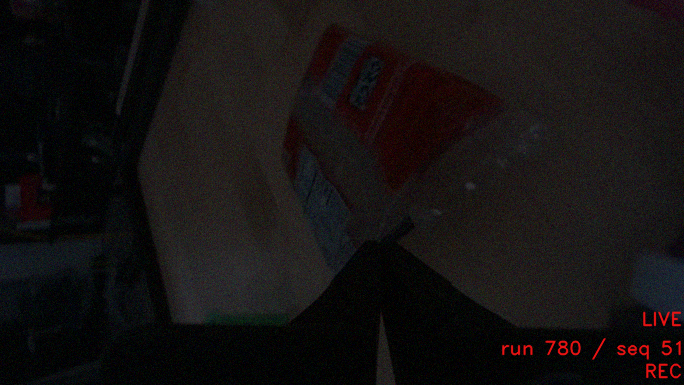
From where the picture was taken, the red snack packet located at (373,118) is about 6.8 inches away.
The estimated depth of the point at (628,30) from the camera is 4.8 inches.
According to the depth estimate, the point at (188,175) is 15.9 inches from the camera.
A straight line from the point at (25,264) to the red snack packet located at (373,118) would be 197.2 inches long.
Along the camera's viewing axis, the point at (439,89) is 5.9 inches out.
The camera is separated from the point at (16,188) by 83.7 inches.
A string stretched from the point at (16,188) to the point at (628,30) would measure 115.4 inches.
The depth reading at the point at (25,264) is 145.6 inches.
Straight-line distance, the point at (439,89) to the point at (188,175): 13.4 inches.
